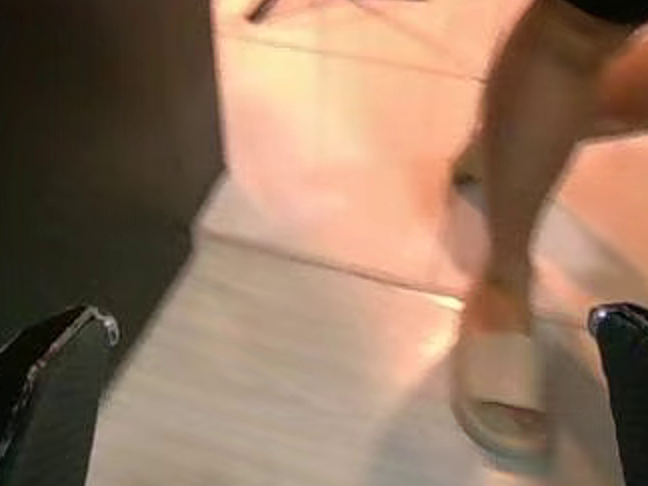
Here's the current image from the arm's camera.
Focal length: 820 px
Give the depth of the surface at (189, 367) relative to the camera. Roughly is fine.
97 centimetres from the camera.
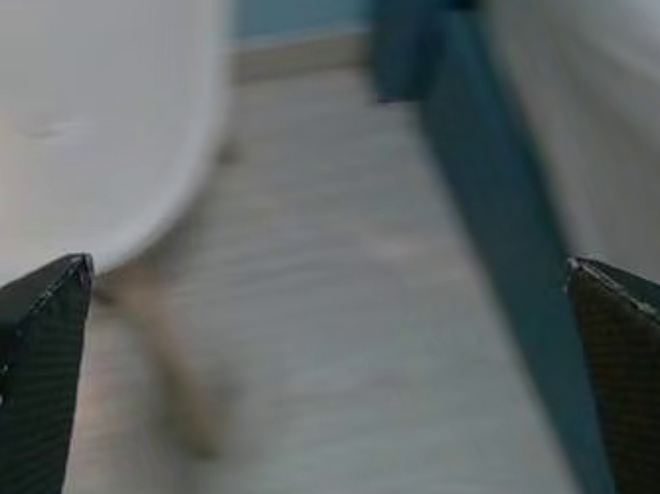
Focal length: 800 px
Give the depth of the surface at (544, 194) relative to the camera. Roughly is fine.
79 centimetres from the camera.
